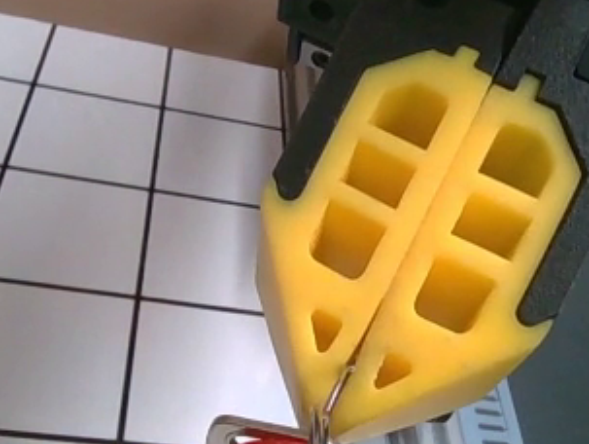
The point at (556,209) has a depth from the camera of 121 mm.
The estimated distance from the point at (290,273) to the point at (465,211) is 30 mm.
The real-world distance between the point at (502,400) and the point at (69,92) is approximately 391 mm.
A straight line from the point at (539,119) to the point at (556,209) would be 15 mm long.
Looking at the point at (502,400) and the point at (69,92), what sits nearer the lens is the point at (502,400).
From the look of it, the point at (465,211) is 126 mm from the camera.
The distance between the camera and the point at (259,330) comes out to 479 mm.
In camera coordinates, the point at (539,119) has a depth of 124 mm.
